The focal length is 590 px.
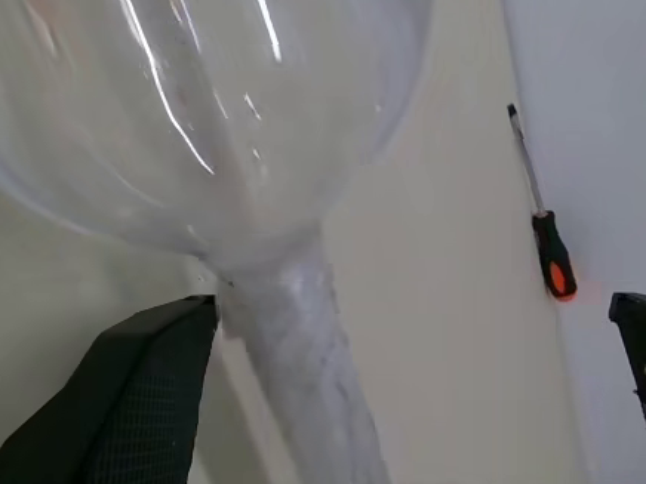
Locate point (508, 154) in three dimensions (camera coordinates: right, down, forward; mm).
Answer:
(151, -71, 469)

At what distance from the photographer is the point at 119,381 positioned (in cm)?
6.7

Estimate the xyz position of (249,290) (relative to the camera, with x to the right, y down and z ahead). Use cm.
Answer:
(-1.3, 0.9, 10.6)

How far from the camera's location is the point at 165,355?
78 mm

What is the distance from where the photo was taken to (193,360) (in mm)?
89

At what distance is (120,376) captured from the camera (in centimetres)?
6.8

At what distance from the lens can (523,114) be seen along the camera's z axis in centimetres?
51.8

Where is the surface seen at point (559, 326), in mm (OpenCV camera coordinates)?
(236, 84, 570)

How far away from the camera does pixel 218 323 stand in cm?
10.5

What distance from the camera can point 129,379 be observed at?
0.223 feet

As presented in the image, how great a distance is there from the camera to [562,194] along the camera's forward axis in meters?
0.540

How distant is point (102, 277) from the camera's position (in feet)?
0.338
